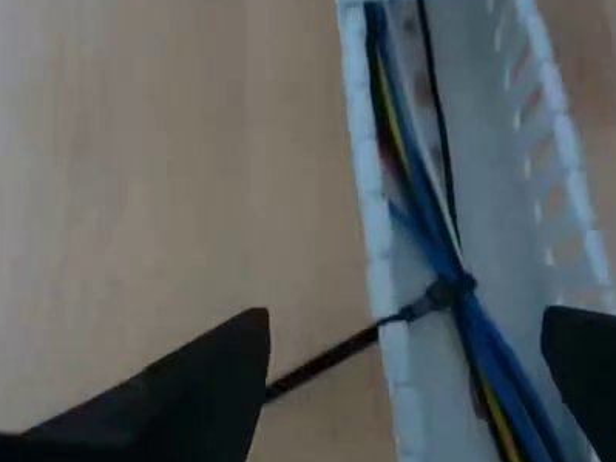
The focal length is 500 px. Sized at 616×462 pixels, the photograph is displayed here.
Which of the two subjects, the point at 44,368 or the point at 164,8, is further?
the point at 164,8

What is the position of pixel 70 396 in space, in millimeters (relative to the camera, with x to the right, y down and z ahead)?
(-71, 50, 158)

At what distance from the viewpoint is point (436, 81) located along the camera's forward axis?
16.7cm

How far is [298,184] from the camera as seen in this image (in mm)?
166

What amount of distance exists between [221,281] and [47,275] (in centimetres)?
5.7

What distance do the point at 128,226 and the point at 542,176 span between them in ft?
0.441

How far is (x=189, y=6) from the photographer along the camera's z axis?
7.57 inches

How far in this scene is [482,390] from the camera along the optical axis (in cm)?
13.7

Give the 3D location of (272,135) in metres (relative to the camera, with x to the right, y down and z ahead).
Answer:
(-0.011, -0.032, 0.173)

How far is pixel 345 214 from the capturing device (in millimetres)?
161

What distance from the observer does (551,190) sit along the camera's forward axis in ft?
0.489

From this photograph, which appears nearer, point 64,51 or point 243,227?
point 243,227

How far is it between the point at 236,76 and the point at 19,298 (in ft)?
0.334

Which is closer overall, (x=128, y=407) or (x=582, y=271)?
(x=128, y=407)

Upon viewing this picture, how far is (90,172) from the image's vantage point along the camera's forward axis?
17.9 cm

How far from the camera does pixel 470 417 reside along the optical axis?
5.35 inches

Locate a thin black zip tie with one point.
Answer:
(403, 317)

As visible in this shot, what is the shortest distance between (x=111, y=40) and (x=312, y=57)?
0.075m
